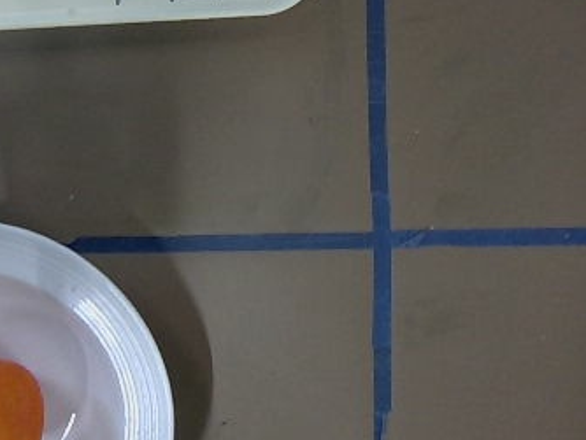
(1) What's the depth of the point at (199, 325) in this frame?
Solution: About 18.7in.
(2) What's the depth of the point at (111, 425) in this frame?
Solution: About 18.5in.
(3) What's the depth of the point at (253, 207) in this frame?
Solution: About 18.1in.
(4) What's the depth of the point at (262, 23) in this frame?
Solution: About 17.3in.
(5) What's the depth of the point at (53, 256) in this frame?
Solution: About 17.2in.
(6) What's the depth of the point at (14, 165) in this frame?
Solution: About 18.2in.
